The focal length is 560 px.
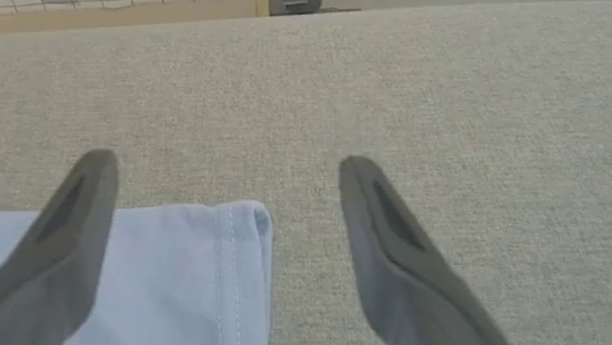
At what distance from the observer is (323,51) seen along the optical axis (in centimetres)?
32.0

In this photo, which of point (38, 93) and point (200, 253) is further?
point (38, 93)

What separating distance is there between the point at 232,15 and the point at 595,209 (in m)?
0.732

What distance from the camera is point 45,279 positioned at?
0.076m

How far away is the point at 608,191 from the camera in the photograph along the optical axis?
0.259 metres

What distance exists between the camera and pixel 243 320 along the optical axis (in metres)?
0.202

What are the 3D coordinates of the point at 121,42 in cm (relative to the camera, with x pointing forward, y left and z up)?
(32.8, 11.2, 7.9)

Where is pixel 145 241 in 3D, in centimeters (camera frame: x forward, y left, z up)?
(22.0, 6.3, -2.8)

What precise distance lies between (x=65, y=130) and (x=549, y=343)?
0.735 ft

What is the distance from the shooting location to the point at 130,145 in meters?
0.263

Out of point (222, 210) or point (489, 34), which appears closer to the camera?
point (222, 210)

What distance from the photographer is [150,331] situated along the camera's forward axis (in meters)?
0.199

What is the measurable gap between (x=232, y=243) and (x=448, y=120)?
0.126m

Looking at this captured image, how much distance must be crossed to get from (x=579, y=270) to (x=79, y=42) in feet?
0.932

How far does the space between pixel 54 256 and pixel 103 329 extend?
0.133 meters

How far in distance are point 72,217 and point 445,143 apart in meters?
0.212

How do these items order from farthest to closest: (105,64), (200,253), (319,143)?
(105,64) > (319,143) > (200,253)

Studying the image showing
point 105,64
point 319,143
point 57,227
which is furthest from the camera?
point 105,64

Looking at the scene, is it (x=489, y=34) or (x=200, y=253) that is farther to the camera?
(x=489, y=34)

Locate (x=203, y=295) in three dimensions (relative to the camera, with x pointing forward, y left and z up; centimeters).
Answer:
(20.6, 3.7, -4.5)

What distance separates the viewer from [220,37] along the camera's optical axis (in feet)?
1.096

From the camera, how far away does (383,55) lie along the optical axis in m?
0.318

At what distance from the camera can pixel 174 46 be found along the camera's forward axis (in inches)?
12.80
